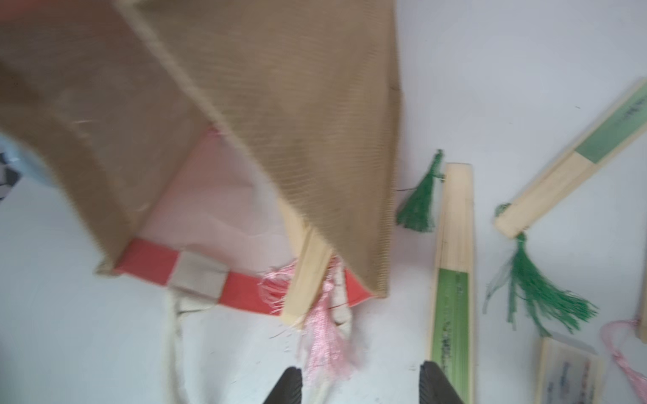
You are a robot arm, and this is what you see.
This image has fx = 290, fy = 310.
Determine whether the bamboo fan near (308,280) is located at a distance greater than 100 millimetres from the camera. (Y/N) Y.
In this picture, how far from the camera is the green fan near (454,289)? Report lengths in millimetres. Somewhere near 241 millimetres.
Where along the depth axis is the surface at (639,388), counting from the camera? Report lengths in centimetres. About 19.3 centimetres.
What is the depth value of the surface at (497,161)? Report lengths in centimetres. I'd estimate 28.8 centimetres.
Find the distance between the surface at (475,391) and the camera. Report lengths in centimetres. The surface at (475,391) sits about 21.1 centimetres away.
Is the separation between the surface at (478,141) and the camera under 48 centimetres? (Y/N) Y.
